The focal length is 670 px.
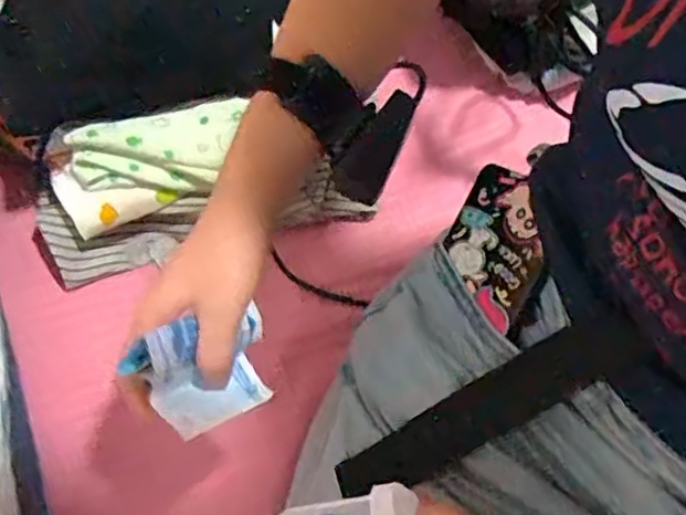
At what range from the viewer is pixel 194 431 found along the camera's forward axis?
1.164 ft

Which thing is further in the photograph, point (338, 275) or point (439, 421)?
point (338, 275)

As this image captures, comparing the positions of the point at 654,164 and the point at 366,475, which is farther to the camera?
the point at 366,475

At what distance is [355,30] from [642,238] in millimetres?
229

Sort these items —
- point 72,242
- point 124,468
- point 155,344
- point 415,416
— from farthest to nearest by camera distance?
point 72,242 → point 124,468 → point 415,416 → point 155,344

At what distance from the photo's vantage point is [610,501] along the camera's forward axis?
0.358 metres

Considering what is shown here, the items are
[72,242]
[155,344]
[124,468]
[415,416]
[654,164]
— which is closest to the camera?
[654,164]

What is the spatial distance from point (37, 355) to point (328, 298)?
229mm

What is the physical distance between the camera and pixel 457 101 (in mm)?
641

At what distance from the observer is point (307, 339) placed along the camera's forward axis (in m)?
0.530

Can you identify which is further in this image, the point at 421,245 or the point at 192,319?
the point at 421,245

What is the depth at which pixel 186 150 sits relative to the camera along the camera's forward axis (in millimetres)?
529

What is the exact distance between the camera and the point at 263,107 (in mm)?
388

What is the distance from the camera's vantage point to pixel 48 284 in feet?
1.773

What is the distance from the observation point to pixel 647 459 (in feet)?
1.090

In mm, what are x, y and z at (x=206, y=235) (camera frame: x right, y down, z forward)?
(-80, -13, 387)

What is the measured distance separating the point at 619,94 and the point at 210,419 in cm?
25.8

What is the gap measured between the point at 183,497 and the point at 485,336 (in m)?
0.252

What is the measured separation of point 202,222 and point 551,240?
0.652ft

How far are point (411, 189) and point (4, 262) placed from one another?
35.1 centimetres

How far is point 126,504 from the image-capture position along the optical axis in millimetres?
471

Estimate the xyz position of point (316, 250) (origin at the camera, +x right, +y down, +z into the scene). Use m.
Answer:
(-0.022, -0.006, 0.553)

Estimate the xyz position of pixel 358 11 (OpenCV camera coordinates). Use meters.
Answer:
(0.010, -0.154, 0.419)
